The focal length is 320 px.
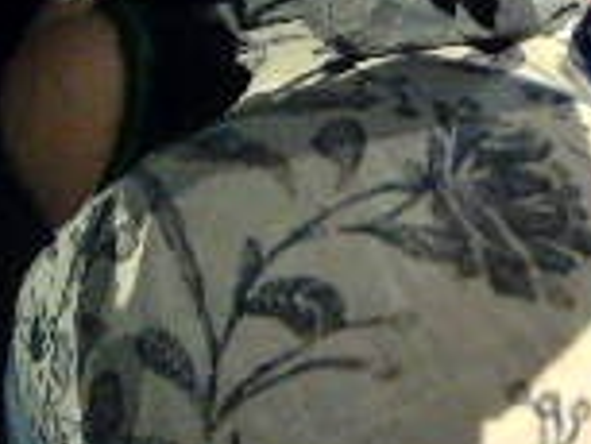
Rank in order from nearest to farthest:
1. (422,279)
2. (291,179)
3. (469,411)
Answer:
(469,411), (422,279), (291,179)

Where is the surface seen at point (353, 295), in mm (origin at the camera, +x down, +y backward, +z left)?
(22, -94, -17)

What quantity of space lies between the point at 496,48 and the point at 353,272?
6.43 inches

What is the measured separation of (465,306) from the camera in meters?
0.081

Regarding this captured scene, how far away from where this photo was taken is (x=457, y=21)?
5.73 inches

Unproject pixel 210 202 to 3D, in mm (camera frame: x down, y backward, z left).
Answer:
(-9, -136, 37)

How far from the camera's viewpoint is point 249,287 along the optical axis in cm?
10.8

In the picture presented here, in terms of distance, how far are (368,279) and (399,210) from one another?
0.091ft

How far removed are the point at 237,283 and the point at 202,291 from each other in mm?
15

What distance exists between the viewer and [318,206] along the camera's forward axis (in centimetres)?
11.6

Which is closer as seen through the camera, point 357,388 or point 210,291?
point 357,388

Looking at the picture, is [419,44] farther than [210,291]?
Yes

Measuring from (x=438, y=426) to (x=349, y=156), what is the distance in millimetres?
101

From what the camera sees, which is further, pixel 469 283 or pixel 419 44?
pixel 419 44

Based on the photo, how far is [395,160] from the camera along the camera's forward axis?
0.118m

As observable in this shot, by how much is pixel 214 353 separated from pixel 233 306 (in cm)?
1.6

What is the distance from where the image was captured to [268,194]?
12.7cm

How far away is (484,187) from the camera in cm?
10.1

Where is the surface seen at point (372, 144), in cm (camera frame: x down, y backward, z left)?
(-3.2, -12.6, -2.9)

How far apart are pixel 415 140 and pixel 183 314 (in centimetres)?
11.0

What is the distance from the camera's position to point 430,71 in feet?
0.481

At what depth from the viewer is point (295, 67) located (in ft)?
0.577

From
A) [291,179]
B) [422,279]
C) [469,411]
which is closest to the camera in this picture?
[469,411]
